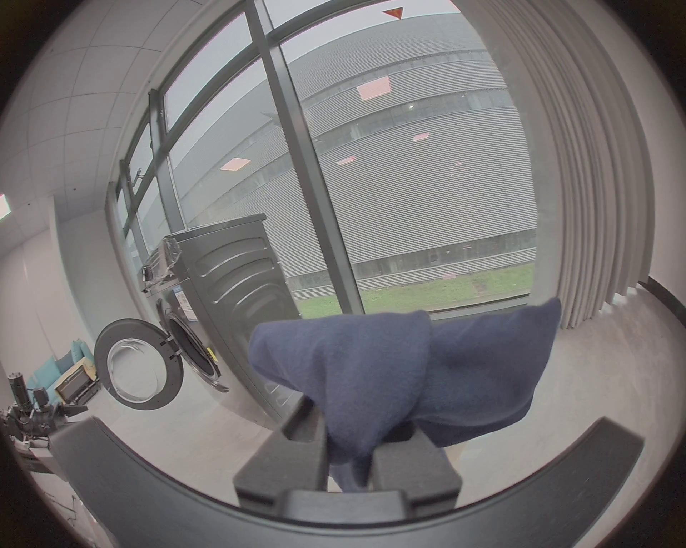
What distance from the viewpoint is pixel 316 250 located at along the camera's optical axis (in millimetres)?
1099

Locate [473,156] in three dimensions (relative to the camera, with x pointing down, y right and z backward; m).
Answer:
(-0.547, 0.611, -0.670)

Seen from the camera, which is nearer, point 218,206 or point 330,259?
point 330,259

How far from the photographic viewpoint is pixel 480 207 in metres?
0.76

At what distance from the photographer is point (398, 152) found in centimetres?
77.7

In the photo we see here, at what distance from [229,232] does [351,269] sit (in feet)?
2.32

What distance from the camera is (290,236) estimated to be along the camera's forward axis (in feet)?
3.68

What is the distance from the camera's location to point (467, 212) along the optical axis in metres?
0.79

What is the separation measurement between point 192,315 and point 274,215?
2.750ft

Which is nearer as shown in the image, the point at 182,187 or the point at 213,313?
the point at 213,313

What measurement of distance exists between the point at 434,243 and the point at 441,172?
0.35 metres

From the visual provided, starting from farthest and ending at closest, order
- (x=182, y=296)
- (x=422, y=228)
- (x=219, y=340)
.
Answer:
1. (x=422, y=228)
2. (x=219, y=340)
3. (x=182, y=296)

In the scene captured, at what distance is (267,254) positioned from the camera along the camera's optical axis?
68.7 centimetres

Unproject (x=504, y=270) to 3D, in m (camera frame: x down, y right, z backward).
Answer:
(-0.017, 0.890, -0.829)

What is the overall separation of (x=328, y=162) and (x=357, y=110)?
0.31m

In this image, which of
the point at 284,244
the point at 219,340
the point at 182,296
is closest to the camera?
the point at 182,296

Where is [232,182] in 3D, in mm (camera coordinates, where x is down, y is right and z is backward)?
(-643, -784, -1113)

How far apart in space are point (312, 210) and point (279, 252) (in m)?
0.46

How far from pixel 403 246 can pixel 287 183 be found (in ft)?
2.45

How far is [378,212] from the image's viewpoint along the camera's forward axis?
36.81 inches

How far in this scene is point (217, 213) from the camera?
4.151 feet

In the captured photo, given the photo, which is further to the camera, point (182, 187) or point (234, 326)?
point (182, 187)

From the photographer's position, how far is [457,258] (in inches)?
35.31
